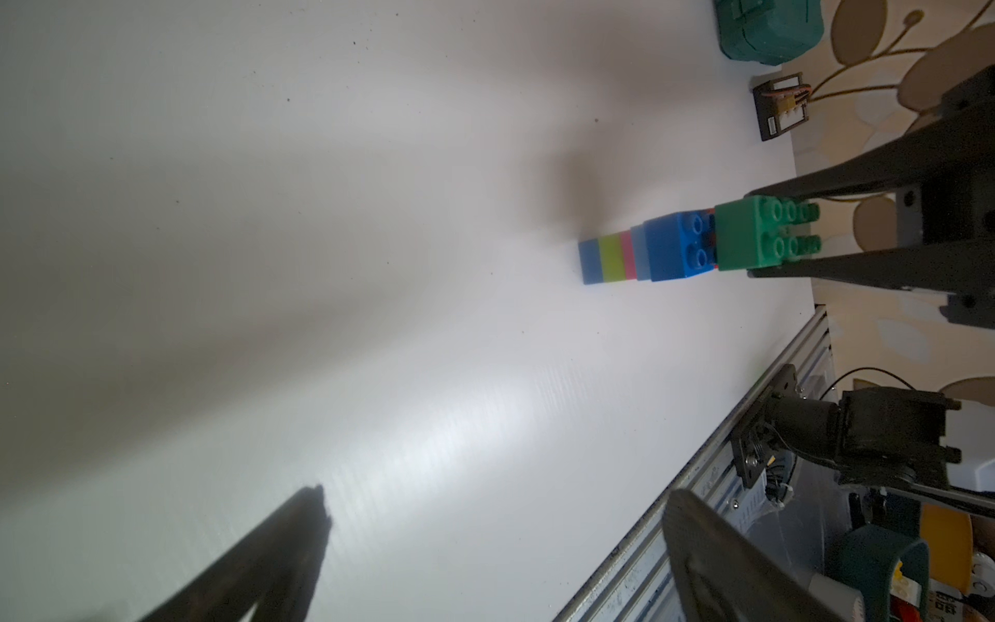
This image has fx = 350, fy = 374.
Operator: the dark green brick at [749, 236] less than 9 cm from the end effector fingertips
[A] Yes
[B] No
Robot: [B] No
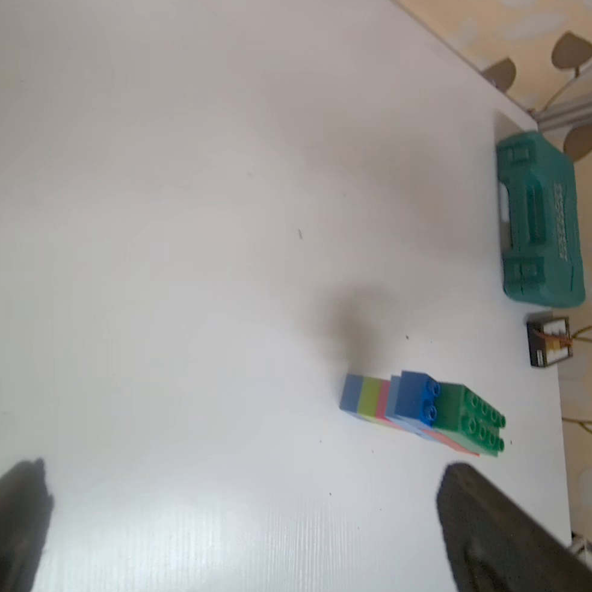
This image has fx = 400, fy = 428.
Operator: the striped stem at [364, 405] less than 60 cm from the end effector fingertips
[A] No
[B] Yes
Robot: [B] Yes
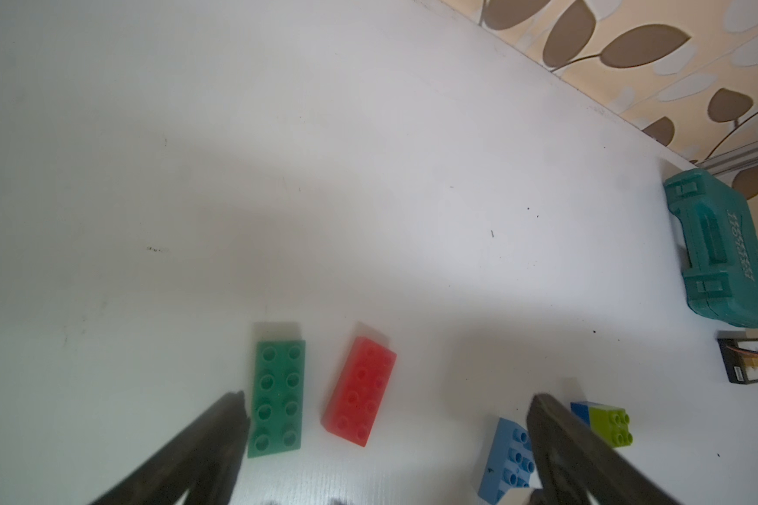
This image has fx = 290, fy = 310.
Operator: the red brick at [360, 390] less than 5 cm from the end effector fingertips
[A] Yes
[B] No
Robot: [B] No
